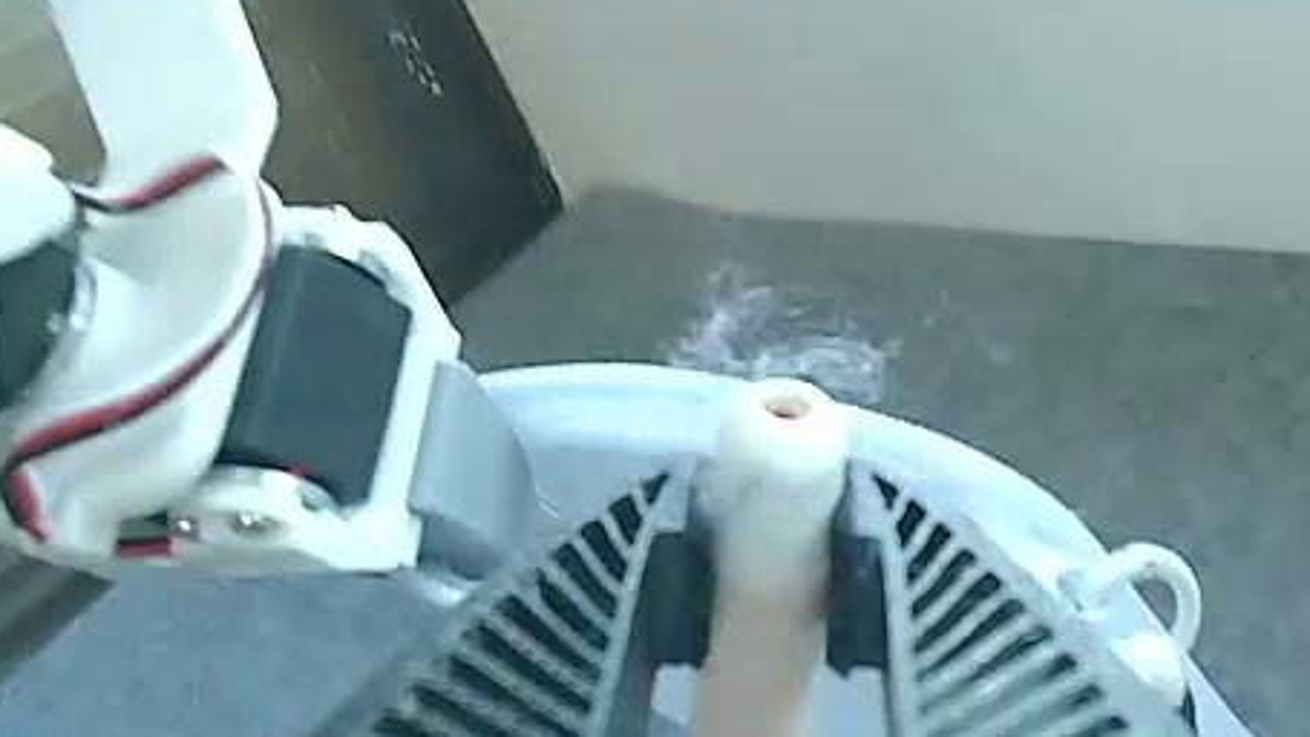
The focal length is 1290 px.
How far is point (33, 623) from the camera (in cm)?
62.3
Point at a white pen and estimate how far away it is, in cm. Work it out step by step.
Location: (761, 548)
Endpoints: (710, 655), (818, 667)
Apparent span = sqrt((818 - 710)**2 + (667 - 655)**2) = 109 px
Real span ~ 1.1 cm
Distance = focal length * real span / apparent span = 1290 * 1.1 / 109 = 13.0 cm
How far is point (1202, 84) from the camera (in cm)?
48.9
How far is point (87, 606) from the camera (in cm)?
62.9
